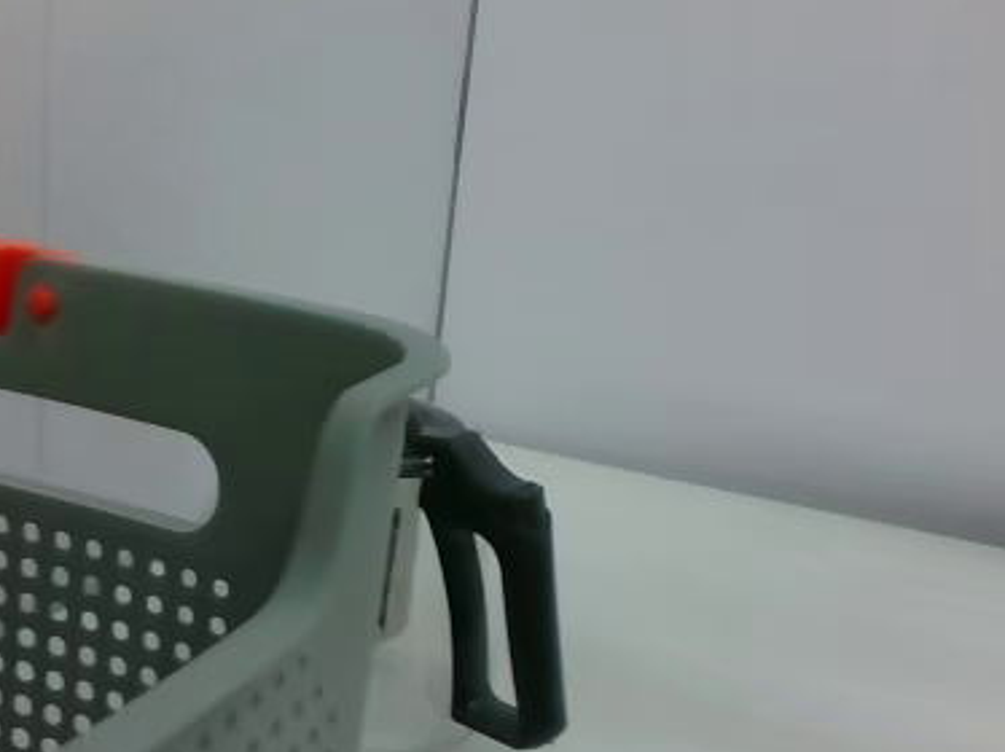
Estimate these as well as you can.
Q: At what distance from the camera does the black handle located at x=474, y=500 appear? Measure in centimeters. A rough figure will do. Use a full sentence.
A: In camera coordinates, the black handle located at x=474, y=500 has a depth of 54 centimetres.
